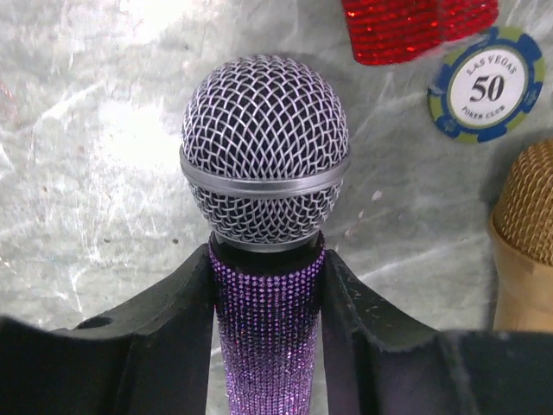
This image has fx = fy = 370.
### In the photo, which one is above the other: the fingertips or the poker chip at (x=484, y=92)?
The poker chip at (x=484, y=92)

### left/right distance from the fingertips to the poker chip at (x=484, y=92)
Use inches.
Right by 3.0 in

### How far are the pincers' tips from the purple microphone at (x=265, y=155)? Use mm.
Around 63 mm

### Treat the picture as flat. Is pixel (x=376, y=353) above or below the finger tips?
Below

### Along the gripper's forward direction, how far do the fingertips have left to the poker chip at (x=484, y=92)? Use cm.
Around 3.5 cm

